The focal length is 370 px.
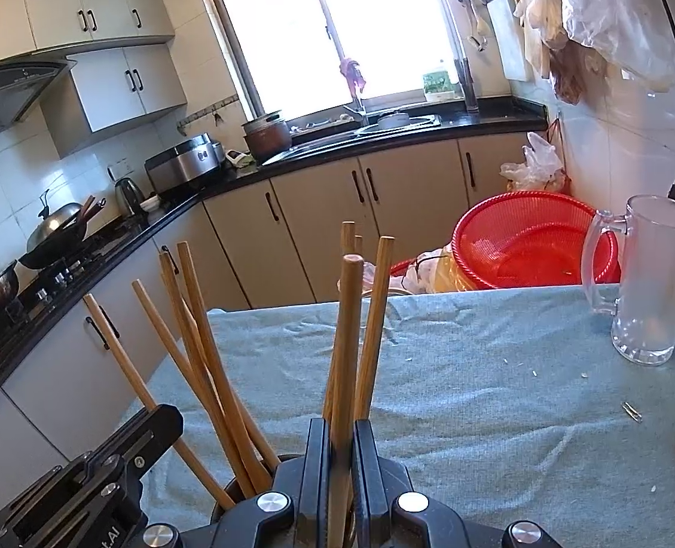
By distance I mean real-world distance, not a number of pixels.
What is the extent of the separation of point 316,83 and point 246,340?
1.720m

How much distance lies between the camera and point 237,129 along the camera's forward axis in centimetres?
189.7

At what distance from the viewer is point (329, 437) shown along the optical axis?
0.355 feet

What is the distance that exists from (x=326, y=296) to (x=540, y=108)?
1.206m

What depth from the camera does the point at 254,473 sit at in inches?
6.61

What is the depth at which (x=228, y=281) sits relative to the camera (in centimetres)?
168.0

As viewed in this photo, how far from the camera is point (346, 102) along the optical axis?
71.23 inches

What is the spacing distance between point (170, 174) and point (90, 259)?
0.535 metres

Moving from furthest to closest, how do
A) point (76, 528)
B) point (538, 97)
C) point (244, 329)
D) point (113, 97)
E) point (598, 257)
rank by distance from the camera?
point (113, 97) → point (538, 97) → point (598, 257) → point (244, 329) → point (76, 528)

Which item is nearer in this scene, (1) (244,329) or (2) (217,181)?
(1) (244,329)

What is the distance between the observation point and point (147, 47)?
1529mm

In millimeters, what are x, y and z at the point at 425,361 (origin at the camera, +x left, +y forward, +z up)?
(-92, 363, -88)

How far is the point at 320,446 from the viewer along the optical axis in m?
0.098

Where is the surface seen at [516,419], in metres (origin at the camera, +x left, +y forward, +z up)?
(-0.155, 0.268, -0.118)

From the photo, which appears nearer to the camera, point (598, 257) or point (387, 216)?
point (598, 257)

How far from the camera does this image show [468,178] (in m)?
1.242

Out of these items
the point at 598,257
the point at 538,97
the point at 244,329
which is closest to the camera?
the point at 244,329

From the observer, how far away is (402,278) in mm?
838

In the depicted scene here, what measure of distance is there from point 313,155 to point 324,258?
449 mm

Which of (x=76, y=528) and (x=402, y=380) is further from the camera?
(x=402, y=380)

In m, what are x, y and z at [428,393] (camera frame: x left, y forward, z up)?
(-0.086, 0.323, -0.110)

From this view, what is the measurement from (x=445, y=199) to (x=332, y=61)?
102.3cm

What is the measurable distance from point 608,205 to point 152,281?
1.430m
